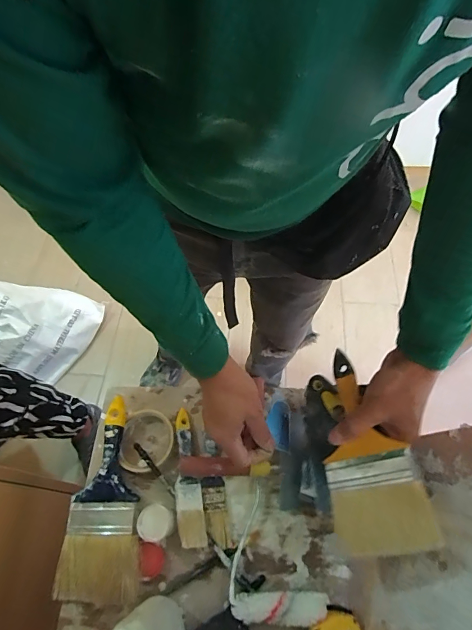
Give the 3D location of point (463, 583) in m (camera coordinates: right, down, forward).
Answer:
(0.222, 0.261, 0.364)

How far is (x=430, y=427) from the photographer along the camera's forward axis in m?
0.450

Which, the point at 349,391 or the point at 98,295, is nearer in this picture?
the point at 349,391

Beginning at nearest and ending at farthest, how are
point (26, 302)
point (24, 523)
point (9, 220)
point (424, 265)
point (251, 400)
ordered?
point (424, 265)
point (251, 400)
point (24, 523)
point (26, 302)
point (9, 220)

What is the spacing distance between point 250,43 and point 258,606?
0.533m

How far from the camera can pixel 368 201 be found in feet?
1.450

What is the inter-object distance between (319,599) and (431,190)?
475 mm

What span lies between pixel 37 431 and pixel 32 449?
0.278 meters

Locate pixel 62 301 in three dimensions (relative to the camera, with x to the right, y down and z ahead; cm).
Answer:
(-57.2, -4.4, 123.5)

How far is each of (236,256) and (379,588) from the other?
0.456 meters

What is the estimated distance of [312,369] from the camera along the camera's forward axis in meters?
1.209

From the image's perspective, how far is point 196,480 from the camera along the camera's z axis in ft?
1.692

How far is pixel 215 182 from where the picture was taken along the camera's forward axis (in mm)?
312

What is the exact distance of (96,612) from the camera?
0.450 meters

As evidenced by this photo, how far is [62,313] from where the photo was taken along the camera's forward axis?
122.3 cm

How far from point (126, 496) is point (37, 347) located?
812 millimetres

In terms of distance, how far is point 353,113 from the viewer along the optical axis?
0.235 meters

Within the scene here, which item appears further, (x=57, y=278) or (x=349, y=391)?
(x=57, y=278)

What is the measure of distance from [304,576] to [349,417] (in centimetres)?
21.9

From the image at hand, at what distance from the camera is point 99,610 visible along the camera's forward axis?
1.478 feet

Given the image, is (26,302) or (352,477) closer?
(352,477)

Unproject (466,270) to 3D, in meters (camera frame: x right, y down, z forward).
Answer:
(0.225, -0.043, 0.366)

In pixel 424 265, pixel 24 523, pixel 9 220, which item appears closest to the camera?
pixel 424 265
